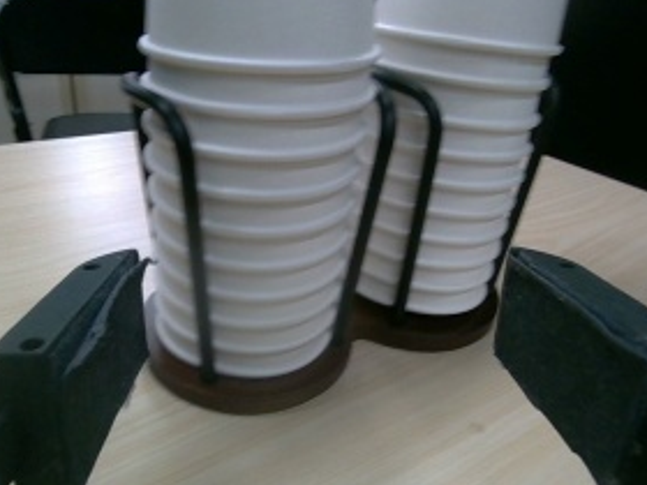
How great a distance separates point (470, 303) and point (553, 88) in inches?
4.44

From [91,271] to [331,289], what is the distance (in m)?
0.146

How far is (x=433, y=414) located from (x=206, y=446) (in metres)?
0.101

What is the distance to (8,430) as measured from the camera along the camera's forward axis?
0.063 metres

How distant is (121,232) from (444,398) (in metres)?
0.231

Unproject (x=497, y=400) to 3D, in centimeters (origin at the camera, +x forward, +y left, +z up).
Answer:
(24.2, -8.1, -7.4)

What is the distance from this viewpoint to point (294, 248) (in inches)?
7.51

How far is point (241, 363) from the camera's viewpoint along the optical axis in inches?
8.35

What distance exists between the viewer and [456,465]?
207mm

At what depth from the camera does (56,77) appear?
54.27 inches

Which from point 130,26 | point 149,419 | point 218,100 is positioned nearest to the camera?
point 218,100

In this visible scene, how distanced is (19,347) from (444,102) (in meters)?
0.194

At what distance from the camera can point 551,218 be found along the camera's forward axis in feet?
1.436

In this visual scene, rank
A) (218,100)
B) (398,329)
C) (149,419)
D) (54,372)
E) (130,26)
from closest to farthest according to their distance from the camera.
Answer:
1. (54,372)
2. (218,100)
3. (149,419)
4. (398,329)
5. (130,26)

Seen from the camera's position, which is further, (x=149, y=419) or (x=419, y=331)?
(x=419, y=331)

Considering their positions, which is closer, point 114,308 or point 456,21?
point 114,308

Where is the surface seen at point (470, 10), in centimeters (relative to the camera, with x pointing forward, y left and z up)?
(20.7, -5.8, 9.3)

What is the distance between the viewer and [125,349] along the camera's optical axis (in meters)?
0.088

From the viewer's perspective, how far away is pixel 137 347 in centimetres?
9.3

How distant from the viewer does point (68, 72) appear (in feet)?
3.087

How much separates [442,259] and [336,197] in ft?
0.259

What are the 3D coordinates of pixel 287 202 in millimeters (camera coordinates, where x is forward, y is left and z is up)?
(178, 13, 14)
